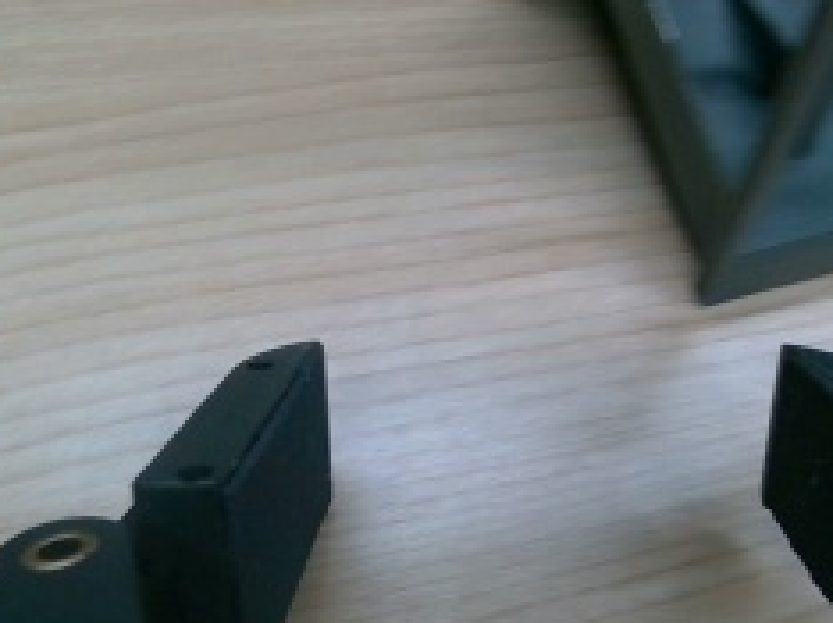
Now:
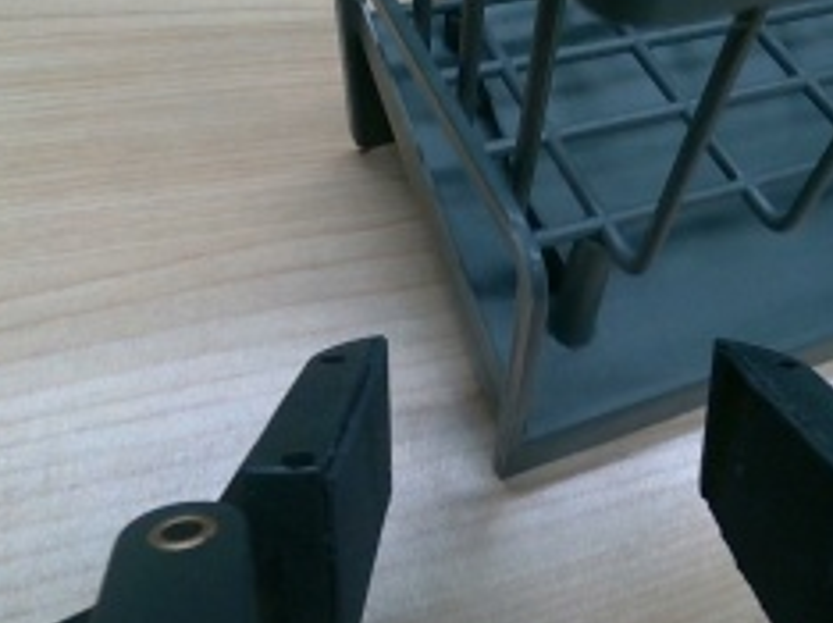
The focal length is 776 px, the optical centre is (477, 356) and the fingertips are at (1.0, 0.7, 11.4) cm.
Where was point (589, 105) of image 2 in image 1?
out of view
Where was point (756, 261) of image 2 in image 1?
out of view
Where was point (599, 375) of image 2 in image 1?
[824, 191]
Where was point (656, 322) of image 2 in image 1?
out of view
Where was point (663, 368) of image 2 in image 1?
out of view
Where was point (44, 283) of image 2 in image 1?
[194, 94]
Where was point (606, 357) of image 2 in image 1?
out of view
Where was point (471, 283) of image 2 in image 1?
[693, 76]
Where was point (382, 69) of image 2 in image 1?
out of view
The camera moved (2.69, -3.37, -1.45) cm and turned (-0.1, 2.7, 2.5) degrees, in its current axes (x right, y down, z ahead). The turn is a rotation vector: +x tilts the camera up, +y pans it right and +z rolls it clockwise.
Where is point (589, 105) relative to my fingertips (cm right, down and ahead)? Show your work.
In image 1: out of view, so can't triangulate
Depth ≈ 16.5 cm
Right of the camera = (x - centre x) × depth / focal length = (589 - 477) × 16.5 / 776 = 2.4 cm
Down from the camera = (y - centre y) × depth / focal length = (105 - 356) × 16.5 / 776 = -5.3 cm
From the fingertips = (right, down, depth) - fingertips = (2.4, -5.3, 16.5) - (1.0, 0.7, 11.4) = (1.4, -6.0, 5.1) cm
Between the fingers? no
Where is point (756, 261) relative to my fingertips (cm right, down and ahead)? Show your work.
In image 1: out of view, so can't triangulate
Depth ≈ 15.7 cm
Right of the camera = (x - centre x) × depth / focal length = (756 - 477) × 15.7 / 776 = 5.6 cm
Down from the camera = (y - centre y) × depth / focal length = (261 - 356) × 15.7 / 776 = -1.9 cm
From the fingertips = (right, down, depth) - fingertips = (5.6, -1.9, 15.7) - (1.0, 0.7, 11.4) = (4.6, -2.6, 4.3) cm
Between the fingers? no
